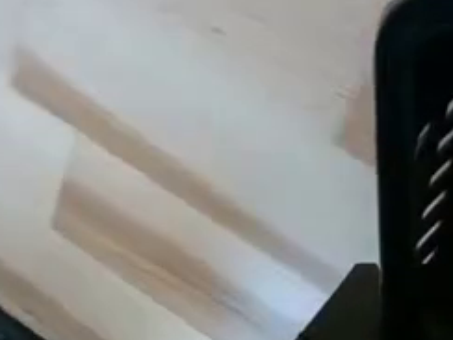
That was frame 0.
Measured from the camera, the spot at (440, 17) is 3 inches away.
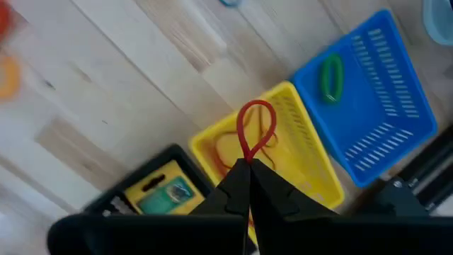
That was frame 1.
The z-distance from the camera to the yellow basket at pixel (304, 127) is 9 inches.
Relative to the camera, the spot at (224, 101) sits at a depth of 11 inches.
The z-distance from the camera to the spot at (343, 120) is 12 inches.
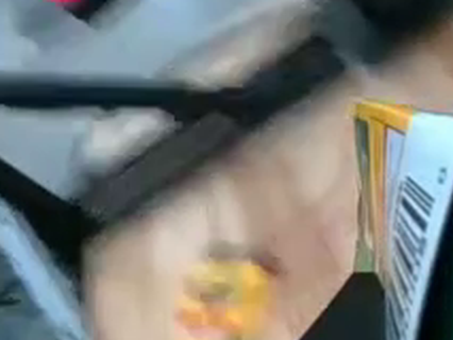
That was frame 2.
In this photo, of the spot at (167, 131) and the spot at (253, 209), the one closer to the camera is the spot at (253, 209).
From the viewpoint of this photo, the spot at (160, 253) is 24 inches away.
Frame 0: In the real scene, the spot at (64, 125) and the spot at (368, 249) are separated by 4 inches, point to point.
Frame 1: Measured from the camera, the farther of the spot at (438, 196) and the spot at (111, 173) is the spot at (438, 196).
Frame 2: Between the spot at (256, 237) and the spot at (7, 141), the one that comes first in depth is the spot at (256, 237).
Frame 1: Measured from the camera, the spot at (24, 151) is 10 inches away.
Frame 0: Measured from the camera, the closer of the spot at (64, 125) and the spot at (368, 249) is the spot at (368, 249).
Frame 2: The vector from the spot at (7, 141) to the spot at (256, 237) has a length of 10 inches.
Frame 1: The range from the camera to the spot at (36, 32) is 9 inches.
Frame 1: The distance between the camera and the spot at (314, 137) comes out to 9 inches.
